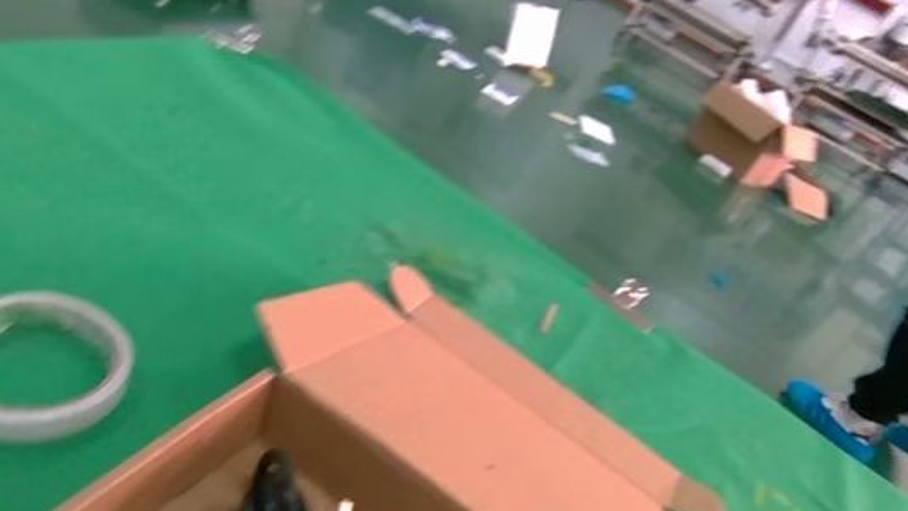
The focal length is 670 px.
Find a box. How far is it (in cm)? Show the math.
Location: (761, 147)
Endpoints: (701, 112), (790, 165)
Size in pixels = √((790 - 701)² + (165 - 112)²) = 104 px
True size ≈ 60.2 cm
Depth = focal length · true size / size in pixels = 670 · 60.2 / 104 = 387.8 cm
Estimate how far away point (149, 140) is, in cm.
56.2
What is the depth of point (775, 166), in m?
3.88
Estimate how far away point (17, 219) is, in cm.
43.2
